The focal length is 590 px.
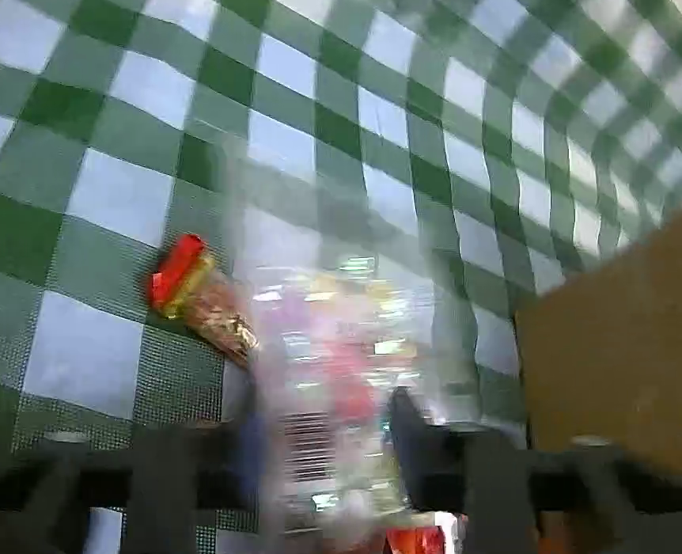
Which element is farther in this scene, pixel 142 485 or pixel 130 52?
pixel 130 52

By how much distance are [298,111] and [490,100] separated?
0.547 ft

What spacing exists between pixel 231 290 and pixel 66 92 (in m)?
0.100

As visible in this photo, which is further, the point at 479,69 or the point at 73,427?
the point at 479,69

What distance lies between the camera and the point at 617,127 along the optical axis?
0.438 metres

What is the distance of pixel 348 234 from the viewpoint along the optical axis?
0.250 m

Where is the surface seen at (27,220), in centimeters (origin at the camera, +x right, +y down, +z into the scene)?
(-9.8, -1.7, 16.5)

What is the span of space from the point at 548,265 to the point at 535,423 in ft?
0.392

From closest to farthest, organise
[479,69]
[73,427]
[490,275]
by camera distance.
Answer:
[73,427] < [490,275] < [479,69]

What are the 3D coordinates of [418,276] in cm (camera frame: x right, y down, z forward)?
(3.6, 0.0, 26.9)

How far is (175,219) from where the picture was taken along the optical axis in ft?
0.657

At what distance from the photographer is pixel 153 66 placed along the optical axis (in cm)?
22.8

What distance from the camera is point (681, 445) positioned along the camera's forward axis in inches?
7.96

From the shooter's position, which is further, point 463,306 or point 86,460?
point 463,306

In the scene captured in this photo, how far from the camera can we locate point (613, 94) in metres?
0.416

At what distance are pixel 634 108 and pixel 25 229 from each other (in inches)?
17.59

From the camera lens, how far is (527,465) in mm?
85

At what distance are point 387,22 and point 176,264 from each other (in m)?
0.232

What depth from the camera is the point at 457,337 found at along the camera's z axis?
0.267 meters

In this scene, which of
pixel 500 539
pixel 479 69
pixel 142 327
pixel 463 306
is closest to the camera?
pixel 500 539

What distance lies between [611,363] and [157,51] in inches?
9.62

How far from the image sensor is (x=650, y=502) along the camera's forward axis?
7.3 centimetres

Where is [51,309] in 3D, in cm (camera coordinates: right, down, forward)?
(-8.5, 1.0, 15.8)
